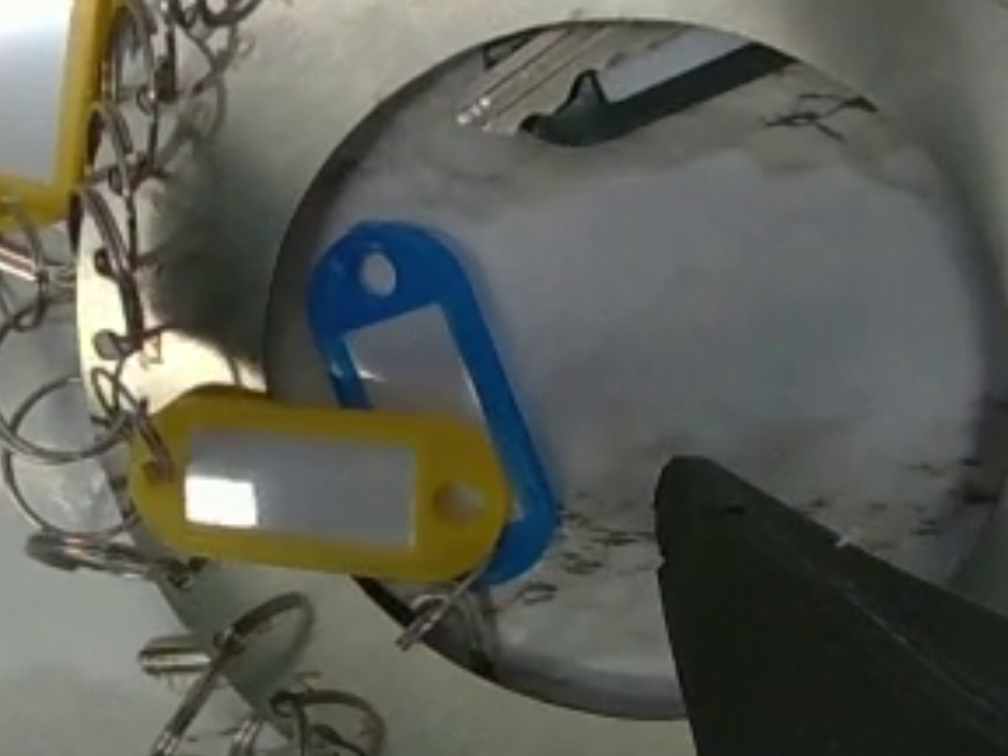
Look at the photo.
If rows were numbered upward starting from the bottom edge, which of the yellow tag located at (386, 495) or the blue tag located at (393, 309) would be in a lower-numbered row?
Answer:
The yellow tag.
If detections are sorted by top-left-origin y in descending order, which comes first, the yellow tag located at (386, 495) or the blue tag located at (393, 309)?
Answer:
The yellow tag.
